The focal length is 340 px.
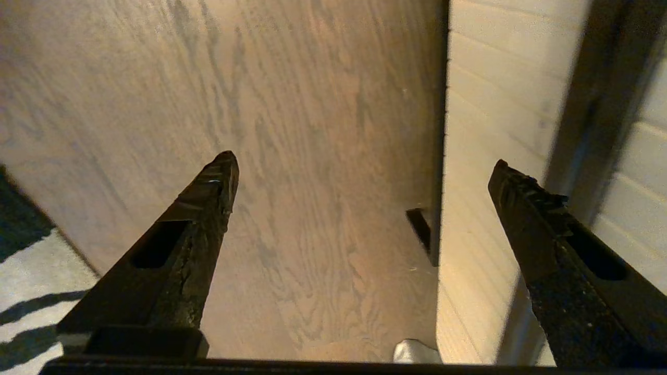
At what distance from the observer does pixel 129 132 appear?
1.176ft

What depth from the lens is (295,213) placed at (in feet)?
1.51

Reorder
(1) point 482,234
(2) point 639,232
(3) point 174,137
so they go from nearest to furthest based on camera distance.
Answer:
(2) point 639,232 → (1) point 482,234 → (3) point 174,137

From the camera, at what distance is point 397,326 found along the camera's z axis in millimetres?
655

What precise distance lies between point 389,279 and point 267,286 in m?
0.21

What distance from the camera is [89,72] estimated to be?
320 mm

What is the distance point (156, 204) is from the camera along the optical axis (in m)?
0.41

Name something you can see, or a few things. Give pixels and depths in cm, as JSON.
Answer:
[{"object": "handle strip", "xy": [589, 120], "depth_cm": 12.3}]

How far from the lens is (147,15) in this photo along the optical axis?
30.5 centimetres

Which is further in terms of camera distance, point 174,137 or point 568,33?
point 174,137

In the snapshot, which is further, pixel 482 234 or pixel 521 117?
pixel 482 234

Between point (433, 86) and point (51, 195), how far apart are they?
45.7 centimetres

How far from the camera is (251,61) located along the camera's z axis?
0.34 meters

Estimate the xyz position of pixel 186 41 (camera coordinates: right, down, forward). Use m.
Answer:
(-0.142, -0.142, 0.322)

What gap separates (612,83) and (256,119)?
32.5 cm

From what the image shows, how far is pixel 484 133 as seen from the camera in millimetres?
220

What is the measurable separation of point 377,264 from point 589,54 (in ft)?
1.52

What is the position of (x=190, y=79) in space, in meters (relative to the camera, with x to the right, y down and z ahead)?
(-0.146, -0.112, 0.342)
